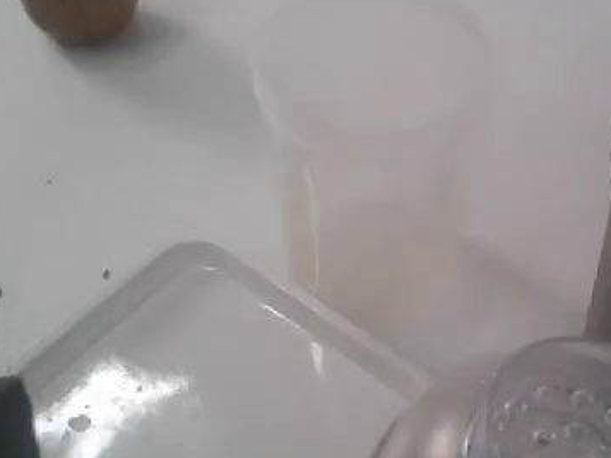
Give me the depth of the domed strainer cap seen at (581,455).
[A] 9.7 inches
[B] 6.5 inches
[B] 6.5 inches

how far is it the domed strainer cap seen at (581,455) to point (156,226)
[A] 29.0 inches
[B] 13.7 inches
[C] 130.5 inches
[D] 61.6 inches
[B] 13.7 inches

Camera-to-point (584,216) range?
[A] 9.2 inches
[B] 6.5 inches
[C] 13.0 inches
[D] 18.4 inches
[D] 18.4 inches

Nearer to camera: point (160,446), or point (156,226)?
[A] point (160,446)
[B] point (156,226)
[A] point (160,446)

Would you say point (108,211) is behind point (317,371), depth-wise, from the camera's view?
[A] No
[B] Yes
[B] Yes

What's the distance from my viewpoint to point (259,351)?
[A] 25.0 inches
[B] 10.9 inches
[C] 16.6 inches
[C] 16.6 inches

